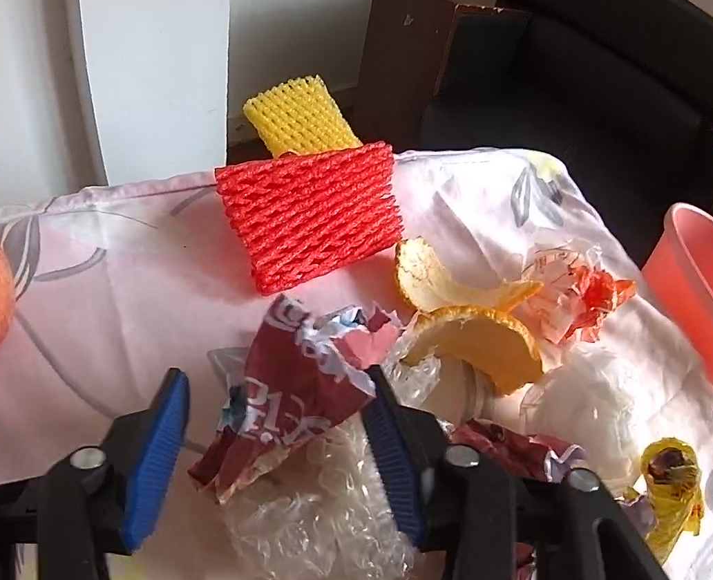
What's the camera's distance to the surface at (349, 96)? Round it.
131 centimetres
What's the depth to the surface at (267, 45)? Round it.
99 centimetres
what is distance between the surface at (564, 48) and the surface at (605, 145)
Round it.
29 centimetres
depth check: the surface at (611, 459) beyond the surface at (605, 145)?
no
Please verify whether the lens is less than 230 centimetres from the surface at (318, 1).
yes
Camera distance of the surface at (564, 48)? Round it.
88 centimetres
